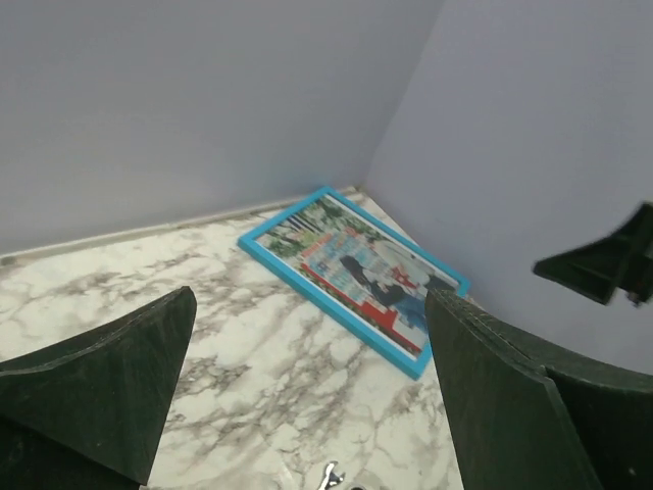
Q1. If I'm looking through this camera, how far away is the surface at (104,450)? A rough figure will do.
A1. 3 in

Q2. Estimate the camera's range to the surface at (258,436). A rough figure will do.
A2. 22 in

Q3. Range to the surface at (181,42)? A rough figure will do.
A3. 23 in

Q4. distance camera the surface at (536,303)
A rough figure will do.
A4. 34 in

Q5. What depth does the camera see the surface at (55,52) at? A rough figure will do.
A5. 19 in

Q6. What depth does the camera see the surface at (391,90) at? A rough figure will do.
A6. 37 in

